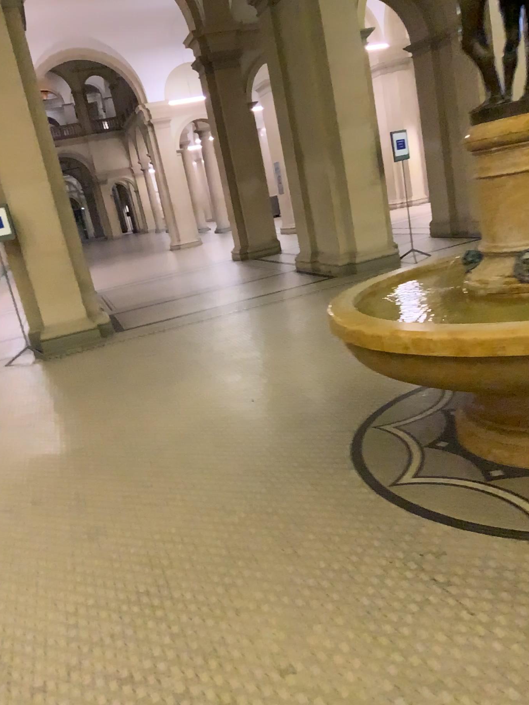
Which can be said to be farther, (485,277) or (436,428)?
(436,428)

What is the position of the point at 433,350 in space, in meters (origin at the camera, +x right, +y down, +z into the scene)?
(0.62, -0.01, 2.27)

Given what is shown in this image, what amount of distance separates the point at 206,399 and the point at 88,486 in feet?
4.13

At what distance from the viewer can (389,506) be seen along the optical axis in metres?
2.66

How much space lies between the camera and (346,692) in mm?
1764

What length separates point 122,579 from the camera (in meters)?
2.51

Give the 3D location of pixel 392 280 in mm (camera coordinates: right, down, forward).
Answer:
(733, -412, 3514)

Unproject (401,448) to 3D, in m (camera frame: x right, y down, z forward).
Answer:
(0.70, 0.49, 3.14)

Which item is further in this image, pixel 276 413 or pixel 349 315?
pixel 276 413

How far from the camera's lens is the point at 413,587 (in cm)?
212

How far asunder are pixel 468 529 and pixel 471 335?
2.57 ft

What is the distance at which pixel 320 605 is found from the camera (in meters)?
2.13

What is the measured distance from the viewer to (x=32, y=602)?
2.47 meters

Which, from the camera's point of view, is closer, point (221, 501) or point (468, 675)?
point (468, 675)

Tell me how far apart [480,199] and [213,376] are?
2780 millimetres

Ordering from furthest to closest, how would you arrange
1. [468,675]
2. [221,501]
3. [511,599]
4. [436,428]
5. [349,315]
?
[436,428] → [221,501] → [349,315] → [511,599] → [468,675]

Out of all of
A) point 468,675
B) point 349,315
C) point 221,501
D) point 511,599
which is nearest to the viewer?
point 468,675

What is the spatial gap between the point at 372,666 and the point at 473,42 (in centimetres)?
245

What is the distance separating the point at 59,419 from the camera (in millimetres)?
4757

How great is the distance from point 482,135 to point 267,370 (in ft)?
8.71

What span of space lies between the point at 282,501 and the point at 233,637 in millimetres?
894

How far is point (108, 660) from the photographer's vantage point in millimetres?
2071

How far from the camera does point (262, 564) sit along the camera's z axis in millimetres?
2427
